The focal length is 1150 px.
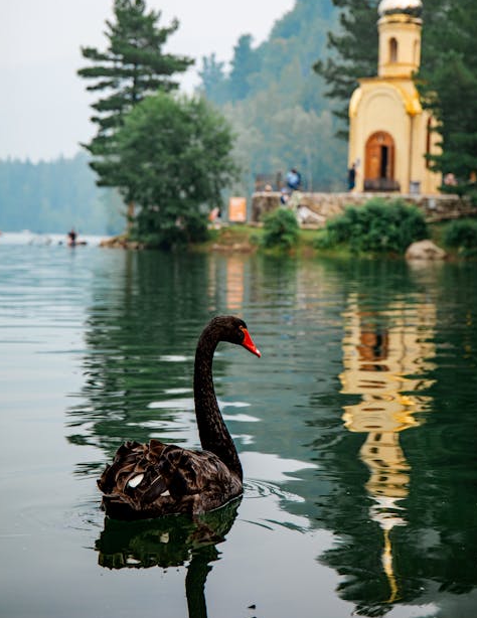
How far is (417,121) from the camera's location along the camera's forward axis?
62.4m

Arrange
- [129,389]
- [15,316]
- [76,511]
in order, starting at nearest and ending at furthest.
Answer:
[76,511] < [129,389] < [15,316]

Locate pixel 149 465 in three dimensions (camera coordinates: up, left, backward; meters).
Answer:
(-0.89, 0.50, -6.53)

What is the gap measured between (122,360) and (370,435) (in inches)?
214

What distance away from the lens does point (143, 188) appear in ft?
214

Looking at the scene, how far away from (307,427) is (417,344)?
6.84m

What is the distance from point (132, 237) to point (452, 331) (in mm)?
50913

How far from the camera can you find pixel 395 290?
29.5m

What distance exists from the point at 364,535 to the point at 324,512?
566mm

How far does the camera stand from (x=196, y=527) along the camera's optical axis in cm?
689

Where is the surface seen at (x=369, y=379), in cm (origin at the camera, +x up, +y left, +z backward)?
(-82, -152, -1331)

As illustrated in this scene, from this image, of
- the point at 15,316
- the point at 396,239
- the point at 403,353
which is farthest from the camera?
the point at 396,239

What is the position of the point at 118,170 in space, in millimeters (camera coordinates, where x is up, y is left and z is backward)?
(8838, 7681, -73812)

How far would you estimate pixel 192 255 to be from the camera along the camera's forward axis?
5830cm

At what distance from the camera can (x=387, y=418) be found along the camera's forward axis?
10796 mm

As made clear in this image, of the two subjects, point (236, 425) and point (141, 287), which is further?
point (141, 287)

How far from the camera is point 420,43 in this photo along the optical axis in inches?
2592

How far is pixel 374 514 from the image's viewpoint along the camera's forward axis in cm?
731

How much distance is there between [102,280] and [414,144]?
32372 mm

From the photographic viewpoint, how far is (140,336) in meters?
17.8

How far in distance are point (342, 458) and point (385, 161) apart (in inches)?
2222

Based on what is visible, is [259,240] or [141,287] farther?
[259,240]
